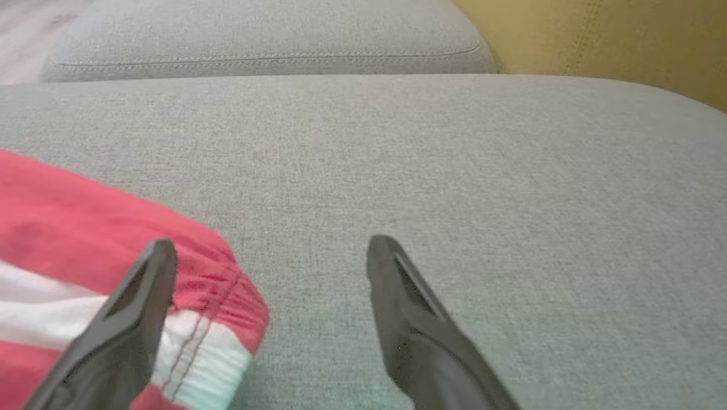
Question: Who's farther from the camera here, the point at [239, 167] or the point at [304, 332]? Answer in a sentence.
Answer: Of the point at [239, 167] and the point at [304, 332], the camera is farther from the point at [239, 167].

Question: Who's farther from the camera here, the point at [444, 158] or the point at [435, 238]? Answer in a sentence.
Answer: Of the point at [444, 158] and the point at [435, 238], the camera is farther from the point at [444, 158].

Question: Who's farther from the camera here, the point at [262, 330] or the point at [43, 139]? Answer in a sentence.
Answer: Of the point at [262, 330] and the point at [43, 139], the camera is farther from the point at [43, 139].

